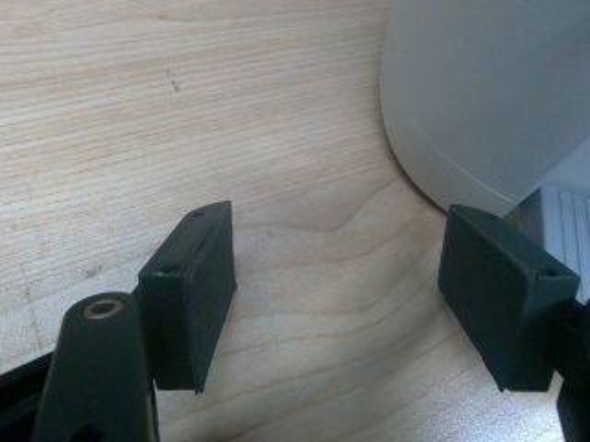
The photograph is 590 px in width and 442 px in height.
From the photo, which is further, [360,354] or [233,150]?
[233,150]

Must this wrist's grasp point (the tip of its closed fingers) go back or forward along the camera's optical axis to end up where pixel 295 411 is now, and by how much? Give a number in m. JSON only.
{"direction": "back", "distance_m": 0.020}

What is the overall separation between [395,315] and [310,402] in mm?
32

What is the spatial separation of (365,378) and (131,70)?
12.6cm

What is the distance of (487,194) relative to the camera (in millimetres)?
103

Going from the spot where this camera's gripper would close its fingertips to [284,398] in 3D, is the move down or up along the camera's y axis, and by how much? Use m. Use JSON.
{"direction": "down", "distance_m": 0.035}

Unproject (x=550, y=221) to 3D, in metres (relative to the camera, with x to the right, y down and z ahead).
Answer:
(0.060, 0.000, 0.092)

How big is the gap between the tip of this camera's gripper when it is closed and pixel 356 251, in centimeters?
0.7

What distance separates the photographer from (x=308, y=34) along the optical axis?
16.1cm

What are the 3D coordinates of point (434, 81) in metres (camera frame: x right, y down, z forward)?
(0.037, -0.037, 0.105)

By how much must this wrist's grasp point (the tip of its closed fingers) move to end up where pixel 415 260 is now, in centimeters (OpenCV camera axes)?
(2.4, 0.4, 0.3)

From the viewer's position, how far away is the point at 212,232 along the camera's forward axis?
8.0 cm

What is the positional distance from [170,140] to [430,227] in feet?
0.282

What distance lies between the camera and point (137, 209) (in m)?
0.115

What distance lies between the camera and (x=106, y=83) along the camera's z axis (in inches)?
5.39

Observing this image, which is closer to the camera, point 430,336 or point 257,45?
point 430,336

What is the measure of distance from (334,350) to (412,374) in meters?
0.020

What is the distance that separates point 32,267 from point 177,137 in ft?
0.182

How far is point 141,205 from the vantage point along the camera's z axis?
11.6cm

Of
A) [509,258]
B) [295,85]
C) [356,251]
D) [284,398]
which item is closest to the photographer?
[509,258]

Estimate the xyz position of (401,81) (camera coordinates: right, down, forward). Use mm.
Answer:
(32, -42, 120)

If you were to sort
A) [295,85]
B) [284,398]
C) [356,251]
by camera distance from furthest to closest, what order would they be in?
1. [295,85]
2. [356,251]
3. [284,398]

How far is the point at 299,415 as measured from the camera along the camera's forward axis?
0.094 meters

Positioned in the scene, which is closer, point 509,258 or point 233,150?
point 509,258

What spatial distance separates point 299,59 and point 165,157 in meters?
0.066

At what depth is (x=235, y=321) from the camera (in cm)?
10.3

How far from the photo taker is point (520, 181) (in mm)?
95
